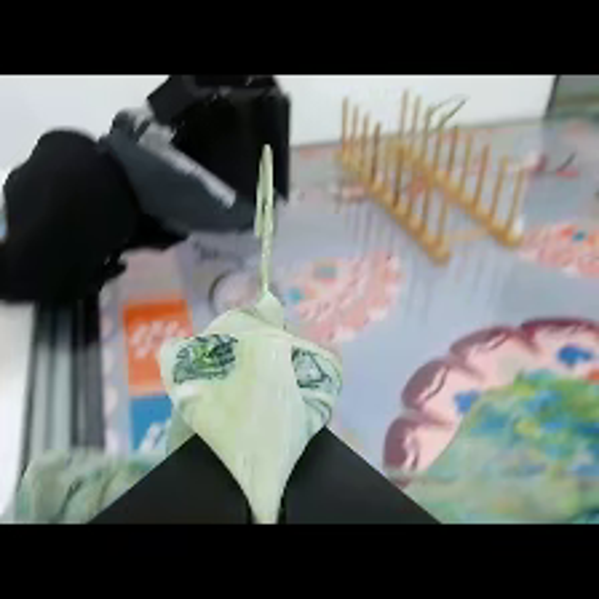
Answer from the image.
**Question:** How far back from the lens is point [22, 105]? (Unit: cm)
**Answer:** 102.4

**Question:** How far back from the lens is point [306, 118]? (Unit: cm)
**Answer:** 114.3

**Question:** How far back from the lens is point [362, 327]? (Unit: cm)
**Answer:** 69.5

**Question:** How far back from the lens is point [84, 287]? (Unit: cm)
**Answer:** 74.1

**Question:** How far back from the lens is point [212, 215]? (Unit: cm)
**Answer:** 75.5

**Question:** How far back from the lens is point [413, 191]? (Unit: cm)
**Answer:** 94.0

